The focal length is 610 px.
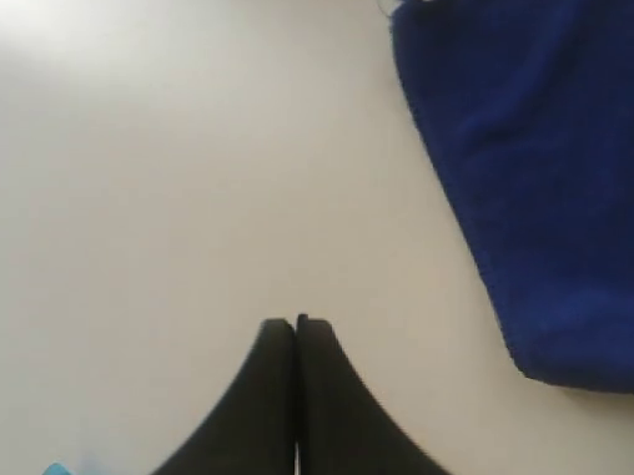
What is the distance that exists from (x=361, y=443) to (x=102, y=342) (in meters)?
0.45

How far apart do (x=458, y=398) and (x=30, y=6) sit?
1.920 feet

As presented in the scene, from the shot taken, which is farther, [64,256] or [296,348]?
[64,256]

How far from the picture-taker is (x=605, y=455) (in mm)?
298

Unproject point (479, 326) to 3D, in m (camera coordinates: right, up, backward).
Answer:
(0.086, -0.047, -0.337)

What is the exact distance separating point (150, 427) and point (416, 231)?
23.7 centimetres

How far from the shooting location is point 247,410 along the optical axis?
84mm

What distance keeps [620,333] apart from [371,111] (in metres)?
0.19

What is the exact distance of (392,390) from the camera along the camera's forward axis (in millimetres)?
355

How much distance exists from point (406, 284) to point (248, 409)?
284mm

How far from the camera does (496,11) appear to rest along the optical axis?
0.36 meters

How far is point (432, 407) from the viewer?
1.123ft

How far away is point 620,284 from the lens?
0.997 ft

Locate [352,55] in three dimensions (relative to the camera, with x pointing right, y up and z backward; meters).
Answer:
(0.024, 0.123, -0.410)

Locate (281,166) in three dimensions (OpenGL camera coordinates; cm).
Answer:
(-2.5, 5.0, -42.5)

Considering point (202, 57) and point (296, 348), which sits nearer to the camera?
point (296, 348)

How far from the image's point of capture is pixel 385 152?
38.5 cm

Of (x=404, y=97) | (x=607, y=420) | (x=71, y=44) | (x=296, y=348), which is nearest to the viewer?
(x=296, y=348)

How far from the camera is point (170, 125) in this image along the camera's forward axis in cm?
49.0

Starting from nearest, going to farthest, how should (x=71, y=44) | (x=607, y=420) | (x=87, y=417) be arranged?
(x=607, y=420), (x=87, y=417), (x=71, y=44)

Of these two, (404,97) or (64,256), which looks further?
(64,256)

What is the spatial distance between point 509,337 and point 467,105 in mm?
131

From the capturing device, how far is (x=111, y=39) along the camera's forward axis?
1.808 ft
